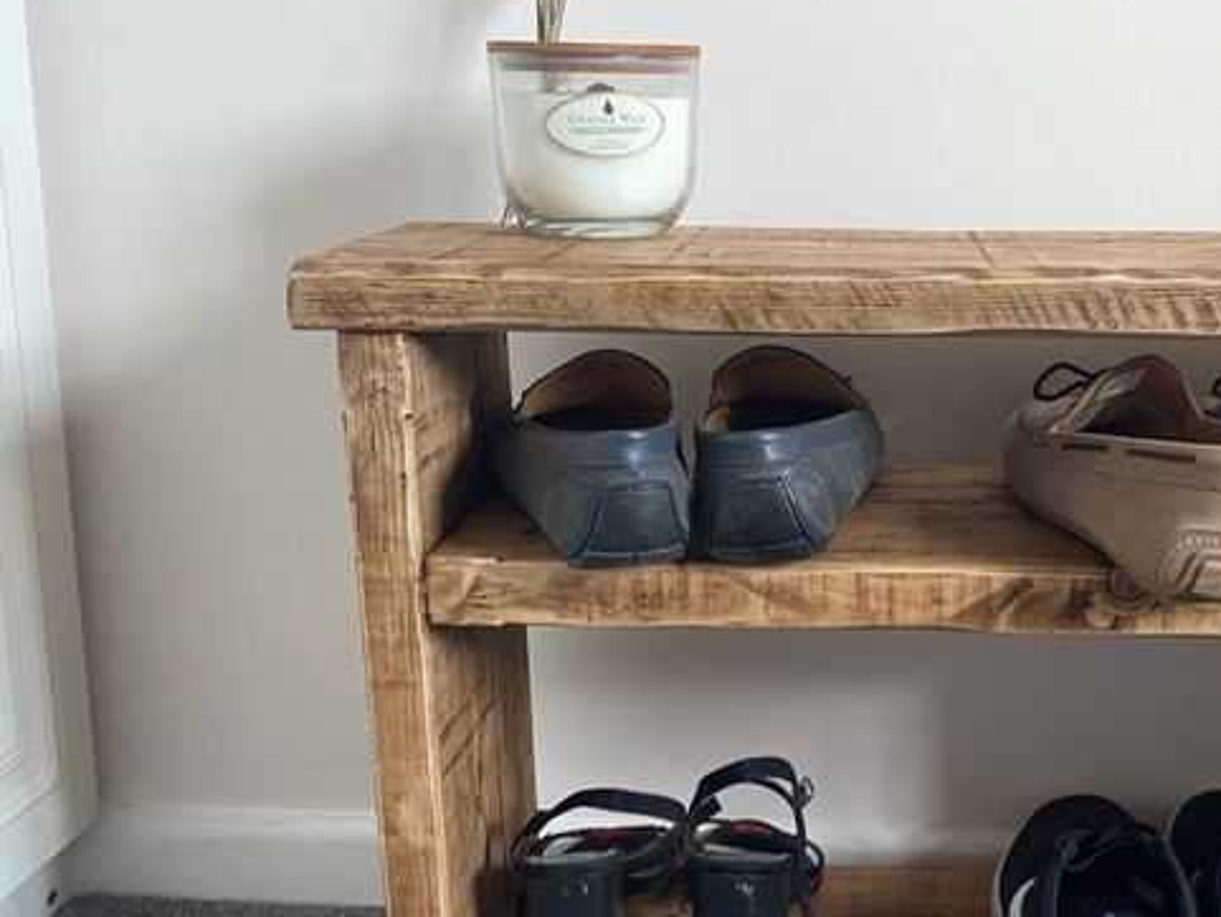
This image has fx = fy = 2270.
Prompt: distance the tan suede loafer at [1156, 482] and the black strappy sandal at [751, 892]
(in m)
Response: 0.322 m

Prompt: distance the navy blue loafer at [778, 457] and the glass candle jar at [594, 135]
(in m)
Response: 0.213 m

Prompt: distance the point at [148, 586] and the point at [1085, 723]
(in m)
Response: 0.607 m

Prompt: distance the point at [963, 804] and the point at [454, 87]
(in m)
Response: 0.551 m

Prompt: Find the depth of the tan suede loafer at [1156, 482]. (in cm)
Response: 114.6 cm

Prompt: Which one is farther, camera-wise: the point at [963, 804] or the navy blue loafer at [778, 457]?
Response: The point at [963, 804]

